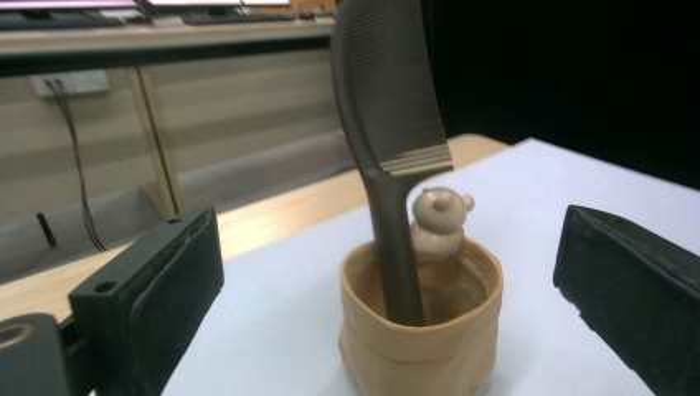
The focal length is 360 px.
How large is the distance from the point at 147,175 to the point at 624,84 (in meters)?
1.38

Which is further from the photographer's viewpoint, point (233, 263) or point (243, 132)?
point (243, 132)

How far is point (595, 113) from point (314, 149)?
151.9cm

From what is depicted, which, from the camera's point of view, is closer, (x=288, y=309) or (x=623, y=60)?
(x=288, y=309)

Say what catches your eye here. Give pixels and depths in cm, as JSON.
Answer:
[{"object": "dark comb", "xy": [388, 124], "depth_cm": 17.2}, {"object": "cup", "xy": [421, 348], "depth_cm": 14.0}]

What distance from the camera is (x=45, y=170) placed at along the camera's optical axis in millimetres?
1029

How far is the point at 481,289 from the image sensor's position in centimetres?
18.1

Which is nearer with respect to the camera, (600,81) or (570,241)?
(570,241)

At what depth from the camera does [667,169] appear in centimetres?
72.5

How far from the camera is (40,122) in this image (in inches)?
38.43

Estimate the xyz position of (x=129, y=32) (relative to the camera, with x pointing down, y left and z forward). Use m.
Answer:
(-0.494, 0.654, 1.058)

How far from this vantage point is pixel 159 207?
57.11 inches

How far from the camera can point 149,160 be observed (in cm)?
122.0

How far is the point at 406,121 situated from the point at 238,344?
164 mm

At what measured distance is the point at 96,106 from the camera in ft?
3.45

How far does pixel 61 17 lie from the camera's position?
1216mm

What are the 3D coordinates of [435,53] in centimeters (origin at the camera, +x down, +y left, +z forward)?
(-48.8, -29.4, 120.9)

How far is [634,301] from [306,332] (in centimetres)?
19.1
